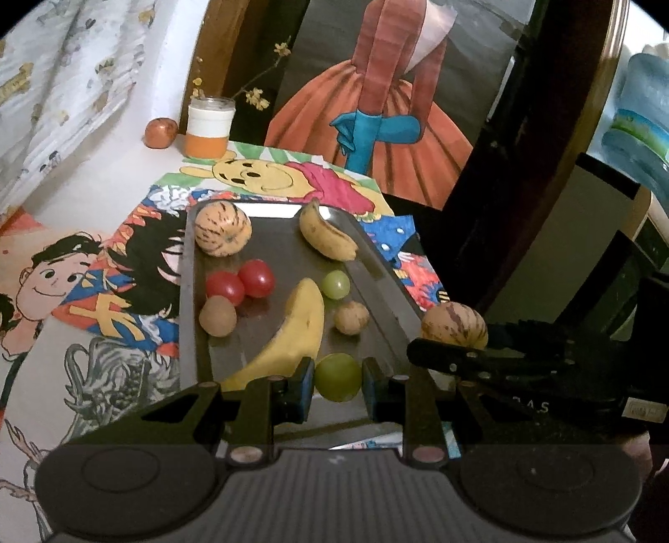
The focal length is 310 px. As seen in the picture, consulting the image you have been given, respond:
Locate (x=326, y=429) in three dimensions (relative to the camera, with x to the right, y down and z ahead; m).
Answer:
(-0.007, 0.086, 0.178)

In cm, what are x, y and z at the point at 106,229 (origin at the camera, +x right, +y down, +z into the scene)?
(-24.2, -6.3, 25.6)

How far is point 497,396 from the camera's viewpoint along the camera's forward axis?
0.08m

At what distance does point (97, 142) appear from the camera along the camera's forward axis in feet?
1.07

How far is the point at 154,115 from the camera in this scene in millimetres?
483

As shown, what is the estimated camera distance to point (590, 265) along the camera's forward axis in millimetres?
550

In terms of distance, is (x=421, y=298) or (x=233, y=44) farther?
(x=233, y=44)

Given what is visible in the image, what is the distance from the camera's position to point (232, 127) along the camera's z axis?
0.72 meters

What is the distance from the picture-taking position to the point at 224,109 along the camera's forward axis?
1.418 ft

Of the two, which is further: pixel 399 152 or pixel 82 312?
pixel 399 152

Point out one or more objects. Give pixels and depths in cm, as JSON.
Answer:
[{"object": "short banana", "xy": [328, 237], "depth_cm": 32.0}, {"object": "green grape", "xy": [338, 376], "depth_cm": 14.3}, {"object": "striped melon", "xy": [221, 232], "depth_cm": 25.6}, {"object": "long banana", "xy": [292, 334], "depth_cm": 19.5}, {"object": "loose grape", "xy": [335, 284], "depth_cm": 27.5}]

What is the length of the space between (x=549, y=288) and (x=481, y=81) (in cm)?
62.7

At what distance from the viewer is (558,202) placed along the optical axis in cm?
65.8

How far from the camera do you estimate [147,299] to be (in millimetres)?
213

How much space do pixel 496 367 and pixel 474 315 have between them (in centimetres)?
5.9

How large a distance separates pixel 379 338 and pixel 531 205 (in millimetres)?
762

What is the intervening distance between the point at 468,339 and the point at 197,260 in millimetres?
229

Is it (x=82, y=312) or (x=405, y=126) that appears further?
(x=405, y=126)
